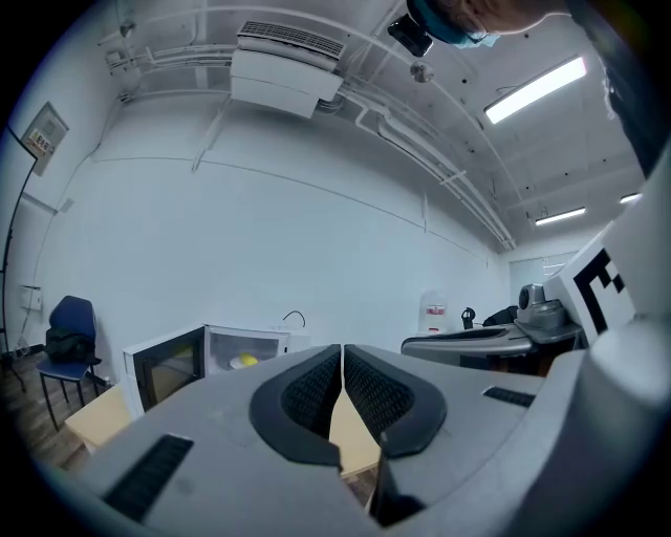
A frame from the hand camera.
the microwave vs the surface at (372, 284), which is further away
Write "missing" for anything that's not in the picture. Checking the microwave against the surface at (372, 284), the farther from the camera turns out to be the surface at (372, 284).
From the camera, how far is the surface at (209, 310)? From where the picture was taken, the surface at (209, 310) is about 83.6 centimetres away.
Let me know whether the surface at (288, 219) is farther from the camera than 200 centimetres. no
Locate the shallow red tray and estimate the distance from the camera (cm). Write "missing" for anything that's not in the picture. missing
